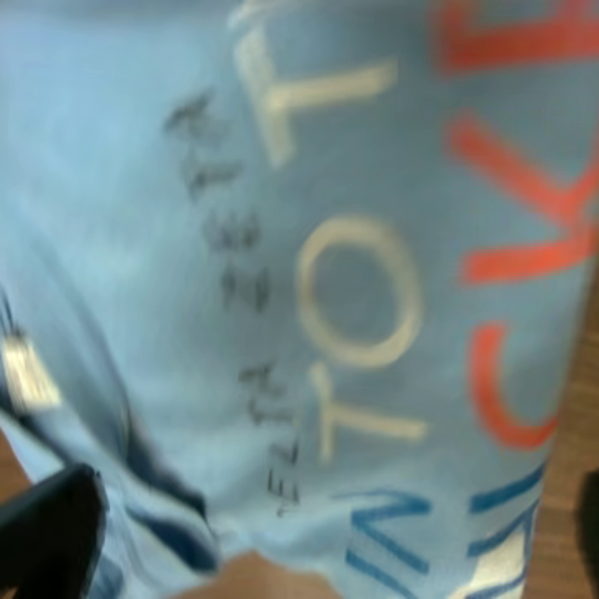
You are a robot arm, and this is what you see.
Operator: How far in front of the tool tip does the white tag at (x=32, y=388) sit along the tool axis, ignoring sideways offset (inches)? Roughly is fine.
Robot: Still 5 inches.
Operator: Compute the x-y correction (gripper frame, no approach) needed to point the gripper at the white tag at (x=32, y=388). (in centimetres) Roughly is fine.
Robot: To line the gripper up with the white tag at (x=32, y=388) in its own frame, it should move 13 centimetres to the left and 6 centimetres down.
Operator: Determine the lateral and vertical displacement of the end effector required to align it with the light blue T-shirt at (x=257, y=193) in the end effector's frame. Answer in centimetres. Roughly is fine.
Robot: Aligning the claw with the light blue T-shirt at (x=257, y=193) in gripper coordinates takes 3 centimetres to the left and 3 centimetres up.
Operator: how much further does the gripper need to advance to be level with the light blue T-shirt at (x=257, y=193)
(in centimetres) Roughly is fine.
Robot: Roughly 11 centimetres ahead of the tips.
